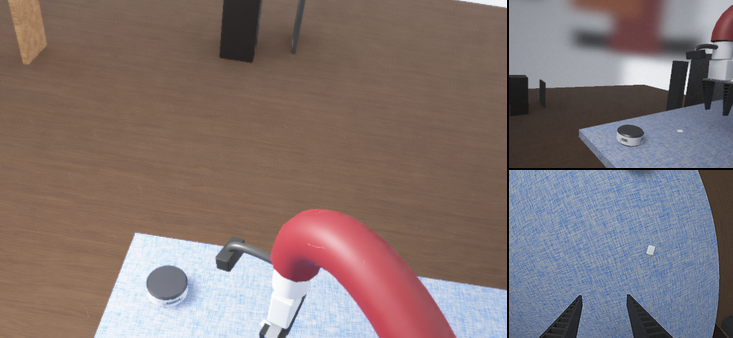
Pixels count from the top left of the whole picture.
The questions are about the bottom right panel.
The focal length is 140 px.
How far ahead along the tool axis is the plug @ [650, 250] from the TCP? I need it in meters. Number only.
0.098
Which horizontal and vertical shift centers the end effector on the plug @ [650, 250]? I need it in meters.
right by 0.095, up by 0.053
